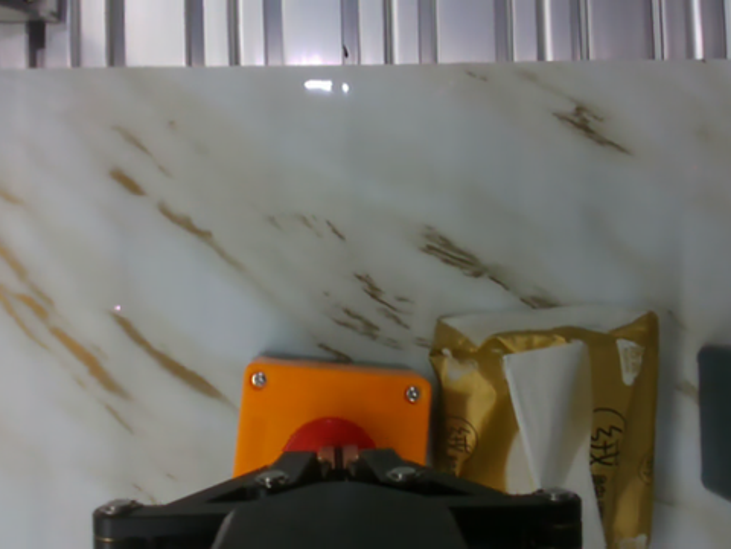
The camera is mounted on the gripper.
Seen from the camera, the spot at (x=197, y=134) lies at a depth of 0.345 meters.
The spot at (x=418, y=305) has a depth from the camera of 0.350 meters.
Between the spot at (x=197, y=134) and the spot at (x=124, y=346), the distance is 0.112 meters.
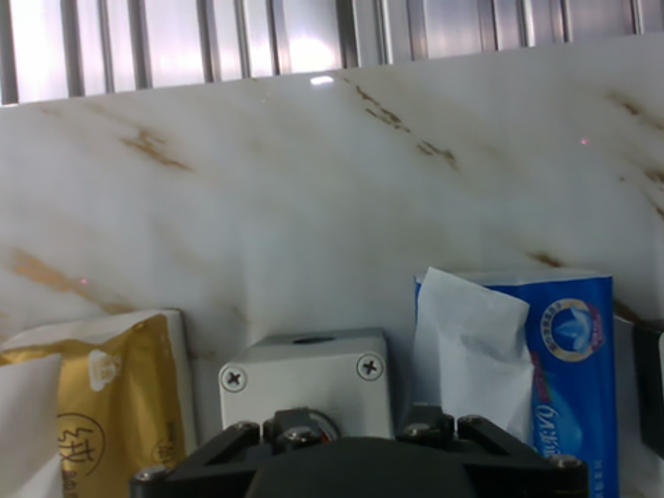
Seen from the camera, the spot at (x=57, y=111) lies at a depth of 0.373 meters.
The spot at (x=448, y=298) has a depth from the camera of 0.303 meters.
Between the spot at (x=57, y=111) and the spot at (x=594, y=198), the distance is 0.311 meters.
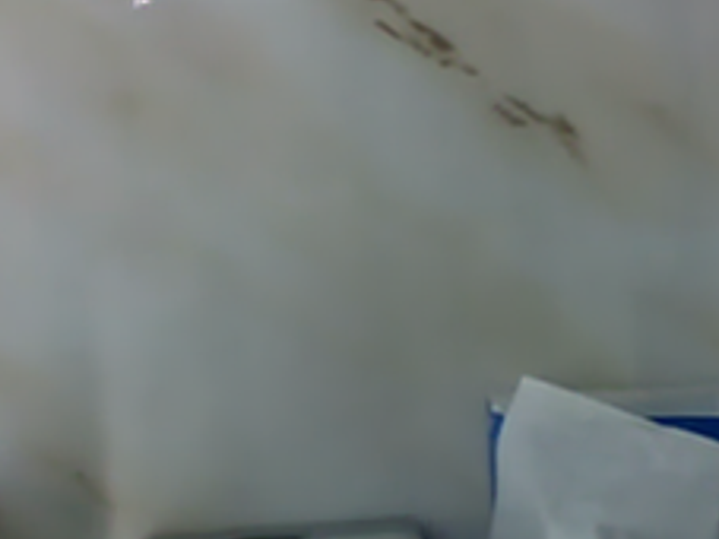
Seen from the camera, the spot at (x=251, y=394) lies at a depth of 0.360 meters.
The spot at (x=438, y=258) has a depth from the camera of 0.360 meters.
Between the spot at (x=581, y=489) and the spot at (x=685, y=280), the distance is 0.080 meters.
